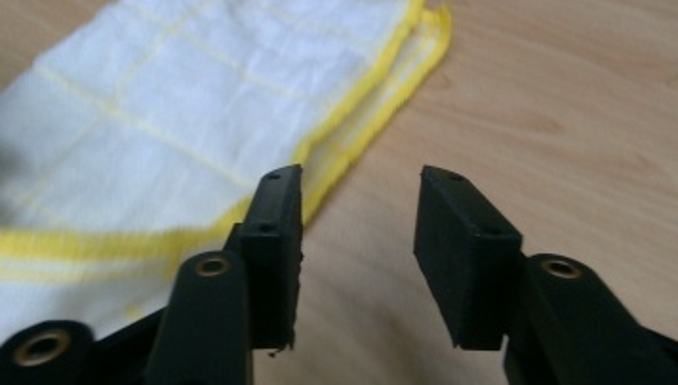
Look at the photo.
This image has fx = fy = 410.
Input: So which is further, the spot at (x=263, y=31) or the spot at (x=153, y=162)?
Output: spot at (x=263, y=31)
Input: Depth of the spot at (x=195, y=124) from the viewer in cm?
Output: 16.8
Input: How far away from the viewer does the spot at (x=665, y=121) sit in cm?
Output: 18.0
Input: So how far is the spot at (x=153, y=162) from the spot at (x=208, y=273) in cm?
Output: 10.7
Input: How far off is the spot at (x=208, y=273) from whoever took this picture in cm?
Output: 6.8
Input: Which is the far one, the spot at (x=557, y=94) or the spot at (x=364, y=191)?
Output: spot at (x=557, y=94)
